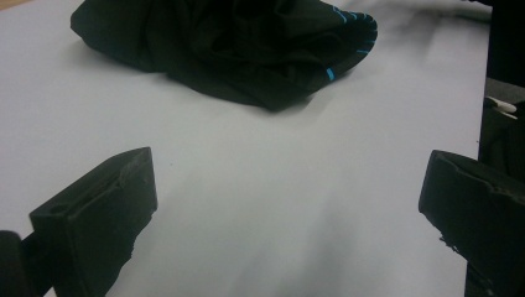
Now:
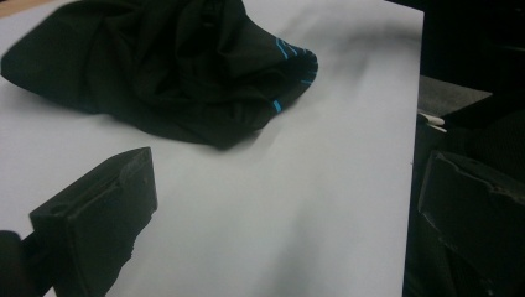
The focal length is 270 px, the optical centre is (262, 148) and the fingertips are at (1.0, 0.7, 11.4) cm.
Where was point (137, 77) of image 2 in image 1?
[193, 33]
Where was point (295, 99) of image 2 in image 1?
[349, 69]
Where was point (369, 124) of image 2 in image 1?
[430, 99]
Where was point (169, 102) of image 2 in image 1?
[223, 58]
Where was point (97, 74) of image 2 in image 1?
[155, 33]
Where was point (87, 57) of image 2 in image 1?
[147, 15]
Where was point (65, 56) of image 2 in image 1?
[127, 12]
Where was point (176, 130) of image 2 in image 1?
[227, 90]
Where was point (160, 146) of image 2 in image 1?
[210, 105]
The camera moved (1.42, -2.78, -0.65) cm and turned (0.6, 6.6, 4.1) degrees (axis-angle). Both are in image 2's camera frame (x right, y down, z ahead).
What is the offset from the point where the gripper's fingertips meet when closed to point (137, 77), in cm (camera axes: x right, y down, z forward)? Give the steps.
Same point in image 1: (193, 33)
Lens distortion: small
Without the rotation = (193, 33) rotated by (-0.6, -6.6, -4.1) degrees = (151, 38)
Disparity in y = 38 − 77 = -39 px
Pixels from centre = 38 − 148 = -110 px
Depth = (focal length × move down − pixels from centre × move ahead) ÷ disparity = (270 × (-2.78) − (-110) × (-0.65)) ÷ (-39) = (-750.6 − 71.5) ÷ (-39) = -822.1 ÷ (-39) = 21.1 cm
Right of the camera = (x − centre x) × depth ÷ focal length = (137 − 262) × 21.1 ÷ 270 = -9.8 cm
Down from the camera = (y − centre y) × depth ÷ focal length = (77 − 148) × 21.1 ÷ 270 = -5.5 cm
Offset = (right, down, depth) − fingertips = (-9.8, -5.5, 21.1) − (1.0, 0.7, 11.4) = (-10.8, -6.2, 9.7) cm
Would the fingertips close on that exact spot? no
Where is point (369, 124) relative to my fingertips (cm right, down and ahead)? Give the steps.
Same point in image 1: (430, 99)
Lens distortion: small
Without the rotation = (430, 99) rotated by (-0.6, -6.6, -4.1) degrees = (386, 95)
Disparity in y = 95 − 124 = -29 px
Pixels from centre = 95 − 148 = -53 px
Depth = (focal length × move down − pixels from centre × move ahead) ÷ disparity = (270 × (-2.78) − (-53) × (-0.65)) ÷ (-29) = (-750.6 − 34.45) ÷ (-29) = -785.05 ÷ (-29) = 27.1 cm
Right of the camera = (x − centre x) × depth ÷ focal length = (369 − 262) × 27.1 ÷ 270 = 10.7 cm
Down from the camera = (y − centre y) × depth ÷ focal length = (124 − 148) × 27.1 ÷ 270 = -2.4 cm
Offset = (right, down, depth) − fingertips = (10.7, -2.4, 27.1) − (1.0, 0.7, 11.4) = (9.7, -3.1, 15.7) cm
Would the fingertips close on that exact spot? no
